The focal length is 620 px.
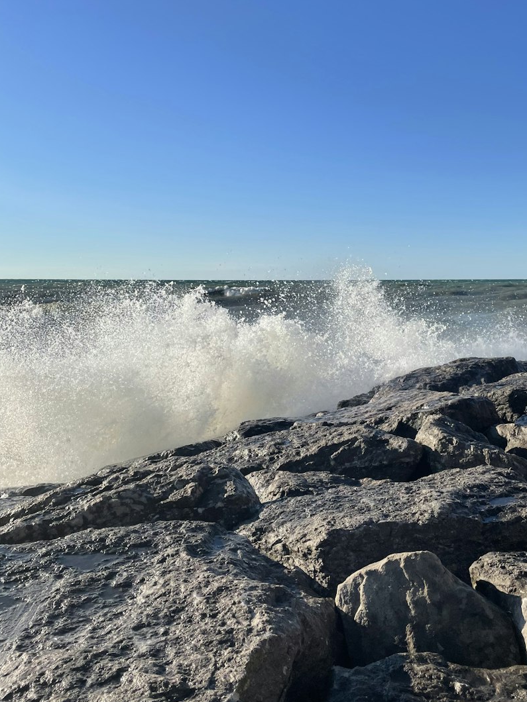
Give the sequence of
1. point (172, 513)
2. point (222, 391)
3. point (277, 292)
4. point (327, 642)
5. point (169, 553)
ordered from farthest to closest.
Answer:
1. point (277, 292)
2. point (222, 391)
3. point (172, 513)
4. point (169, 553)
5. point (327, 642)

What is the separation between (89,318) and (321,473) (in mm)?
8273

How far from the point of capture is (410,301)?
28998 mm

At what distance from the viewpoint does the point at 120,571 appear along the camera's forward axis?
2453 millimetres

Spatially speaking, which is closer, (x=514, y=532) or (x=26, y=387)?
(x=514, y=532)

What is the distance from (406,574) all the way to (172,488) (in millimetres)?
1454

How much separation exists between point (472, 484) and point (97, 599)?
6.49 feet

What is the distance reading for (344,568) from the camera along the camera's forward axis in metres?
2.66

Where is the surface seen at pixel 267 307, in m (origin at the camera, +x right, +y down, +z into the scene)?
(0.17, -1.83, 26.44)

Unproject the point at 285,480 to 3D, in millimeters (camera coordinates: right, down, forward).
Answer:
(129, 765, 3649)

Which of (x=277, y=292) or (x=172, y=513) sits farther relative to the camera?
(x=277, y=292)

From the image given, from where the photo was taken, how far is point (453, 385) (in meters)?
6.38

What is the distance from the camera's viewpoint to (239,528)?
3.12 m

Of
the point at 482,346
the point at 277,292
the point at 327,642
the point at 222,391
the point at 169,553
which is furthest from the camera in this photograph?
the point at 277,292

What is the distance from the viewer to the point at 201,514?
3227 millimetres

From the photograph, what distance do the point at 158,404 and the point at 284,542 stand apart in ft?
17.1

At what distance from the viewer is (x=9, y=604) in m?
2.30

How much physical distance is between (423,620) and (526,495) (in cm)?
118

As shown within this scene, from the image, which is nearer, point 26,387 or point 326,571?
point 326,571

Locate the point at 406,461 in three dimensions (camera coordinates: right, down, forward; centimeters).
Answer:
(92, 71, 399)

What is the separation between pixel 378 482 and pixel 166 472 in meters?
1.21

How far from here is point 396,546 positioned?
2750mm

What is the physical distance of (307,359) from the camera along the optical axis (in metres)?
9.42
